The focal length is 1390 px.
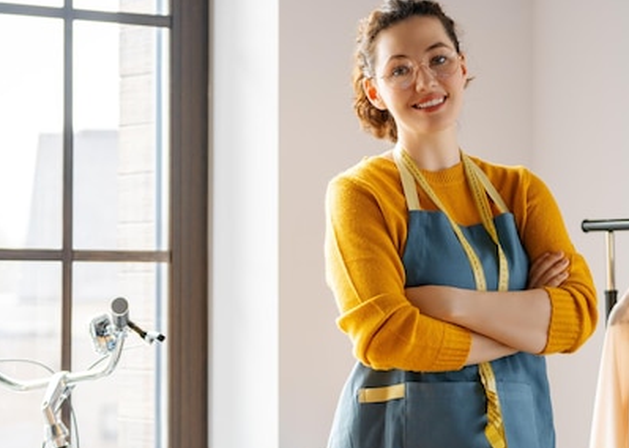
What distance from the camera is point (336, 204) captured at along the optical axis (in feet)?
8.09

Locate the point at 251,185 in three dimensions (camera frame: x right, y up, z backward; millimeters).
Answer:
(-153, 93, -3378)

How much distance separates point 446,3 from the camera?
3.55m

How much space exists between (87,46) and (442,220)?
138cm

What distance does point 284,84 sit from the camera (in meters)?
3.30

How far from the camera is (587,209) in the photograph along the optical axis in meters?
3.48

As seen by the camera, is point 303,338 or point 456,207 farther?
point 303,338

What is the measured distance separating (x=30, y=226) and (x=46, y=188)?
0.10m

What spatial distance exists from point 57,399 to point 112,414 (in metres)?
0.48

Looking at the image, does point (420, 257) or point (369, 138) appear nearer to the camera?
point (420, 257)

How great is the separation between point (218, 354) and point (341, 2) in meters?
0.92

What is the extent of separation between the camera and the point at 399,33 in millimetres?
2536

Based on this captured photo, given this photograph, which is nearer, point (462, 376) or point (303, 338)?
point (462, 376)

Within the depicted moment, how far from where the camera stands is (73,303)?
11.2 feet

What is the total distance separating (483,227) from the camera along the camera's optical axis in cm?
249

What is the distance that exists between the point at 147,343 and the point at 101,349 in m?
0.14

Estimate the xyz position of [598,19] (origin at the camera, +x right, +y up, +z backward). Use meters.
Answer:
(0.71, 0.51, -3.47)

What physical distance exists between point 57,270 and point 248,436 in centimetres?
62

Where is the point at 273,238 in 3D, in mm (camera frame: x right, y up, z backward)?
(-96, -35, -3279)

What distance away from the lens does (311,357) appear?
3292 mm

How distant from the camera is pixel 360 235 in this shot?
7.89 ft
